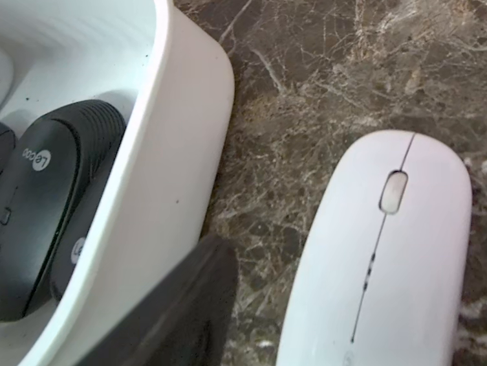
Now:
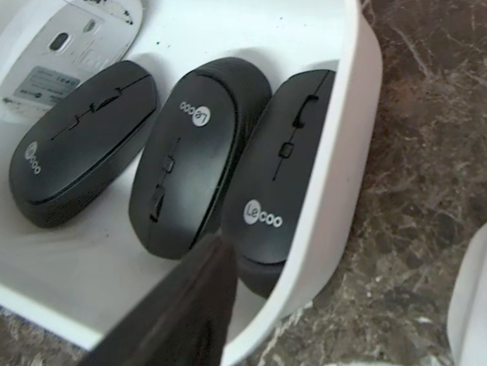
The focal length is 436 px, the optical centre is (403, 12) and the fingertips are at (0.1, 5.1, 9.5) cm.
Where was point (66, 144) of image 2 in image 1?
out of view
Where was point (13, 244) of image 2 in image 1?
out of view
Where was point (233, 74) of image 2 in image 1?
[83, 115]
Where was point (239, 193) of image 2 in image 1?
[75, 234]
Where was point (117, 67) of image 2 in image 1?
out of view
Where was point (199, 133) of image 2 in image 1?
[38, 178]
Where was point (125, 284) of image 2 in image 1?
out of view
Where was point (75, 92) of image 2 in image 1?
out of view
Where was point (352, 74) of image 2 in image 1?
[160, 82]
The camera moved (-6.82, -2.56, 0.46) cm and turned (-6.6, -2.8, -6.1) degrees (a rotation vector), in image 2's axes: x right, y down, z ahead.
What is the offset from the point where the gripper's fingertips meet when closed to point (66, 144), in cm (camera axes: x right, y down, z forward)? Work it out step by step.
In image 1: out of view, so can't triangulate
Depth by eye ≈ 24.6 cm
Right of the camera ≈ -19.1 cm
Down from the camera ≈ 7.0 cm
From the fingertips = (right, down, depth) − fingertips = (-19.1, 7.0, 24.6) − (0.1, 5.1, 9.5) = (-19.2, 1.9, 15.1) cm
Would the fingertips close on that exact spot? no
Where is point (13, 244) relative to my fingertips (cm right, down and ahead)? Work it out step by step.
In image 1: out of view, so can't triangulate
Depth by eye ≈ 22.7 cm
Right of the camera ≈ -20.4 cm
Down from the camera ≈ 11.3 cm
From the fingertips = (right, down, depth) − fingertips = (-20.4, 11.3, 22.7) − (0.1, 5.1, 9.5) = (-20.5, 6.2, 13.2) cm
Would the fingertips close on that exact spot? no
